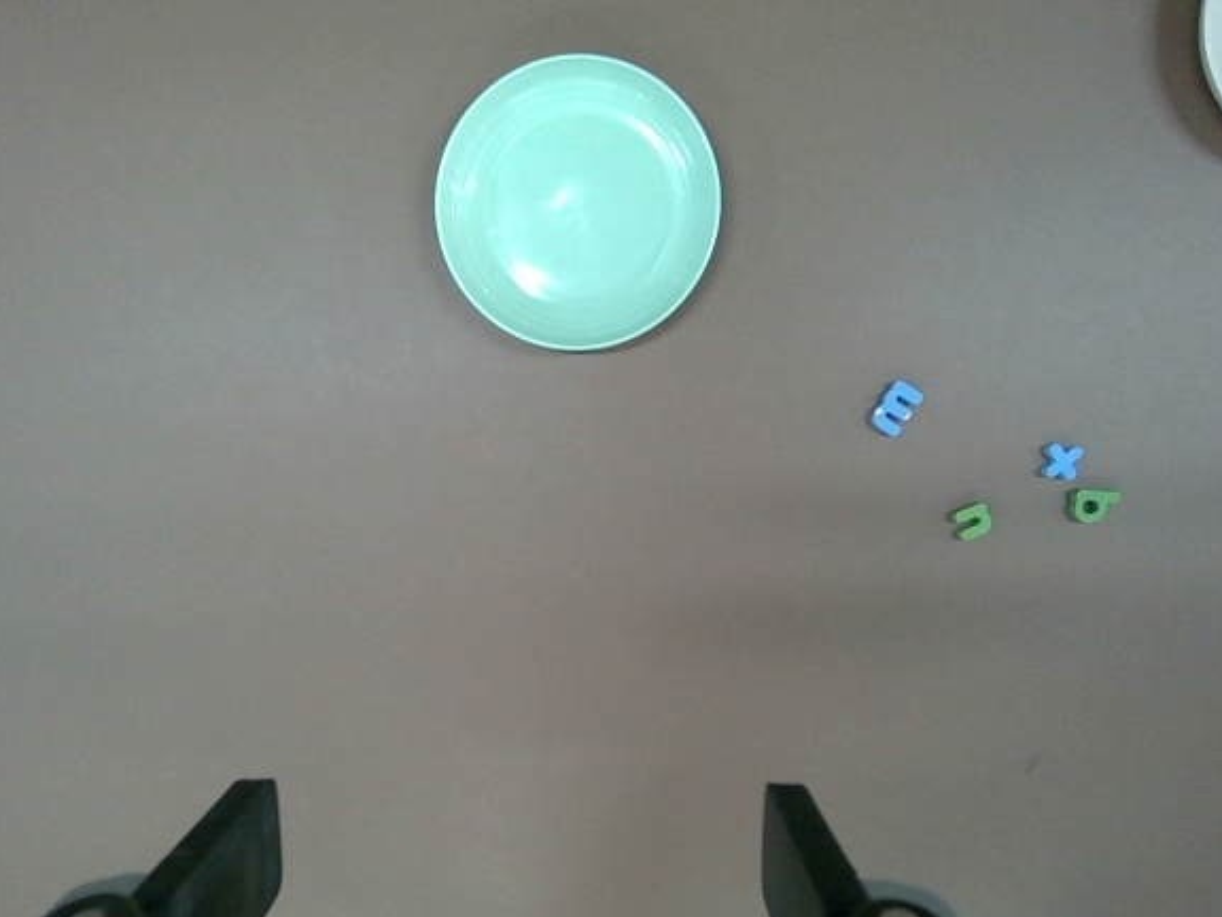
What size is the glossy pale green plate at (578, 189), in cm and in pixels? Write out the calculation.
True size ≈ 19.8 cm
Opposite edges: (578, 56), (578, 349)
Apparent size = 349 − 56 = 293 px
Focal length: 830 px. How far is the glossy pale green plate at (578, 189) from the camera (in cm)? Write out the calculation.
Depth = focal length × true size ÷ apparent size = 830 × 19.8 ÷ 293 = 56.1 cm
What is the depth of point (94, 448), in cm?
63.4
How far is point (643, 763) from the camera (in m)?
0.655
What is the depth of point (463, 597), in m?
0.640
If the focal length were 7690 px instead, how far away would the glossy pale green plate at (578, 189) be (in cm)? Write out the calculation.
Depth = focal length × true size ÷ apparent size = 7690 × 19.8 ÷ 293 = 519.7 cm
